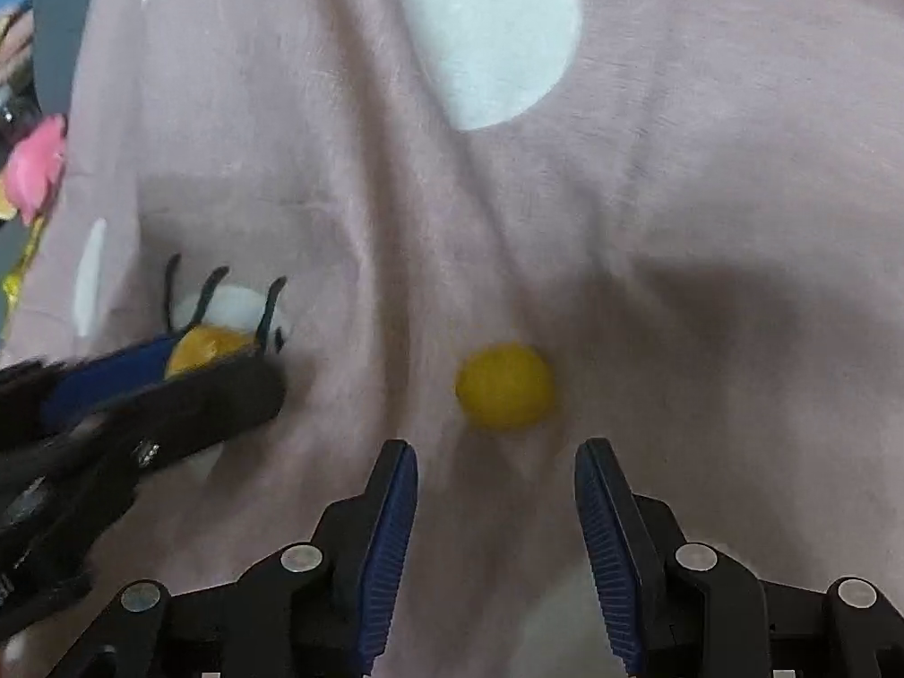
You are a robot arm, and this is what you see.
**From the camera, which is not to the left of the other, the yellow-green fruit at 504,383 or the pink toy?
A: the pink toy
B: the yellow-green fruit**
B

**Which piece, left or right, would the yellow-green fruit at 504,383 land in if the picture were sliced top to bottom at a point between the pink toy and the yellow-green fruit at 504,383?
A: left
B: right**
B

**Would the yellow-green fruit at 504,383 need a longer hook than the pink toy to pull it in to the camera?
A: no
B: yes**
A

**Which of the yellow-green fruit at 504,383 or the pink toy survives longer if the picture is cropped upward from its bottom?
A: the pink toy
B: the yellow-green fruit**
A

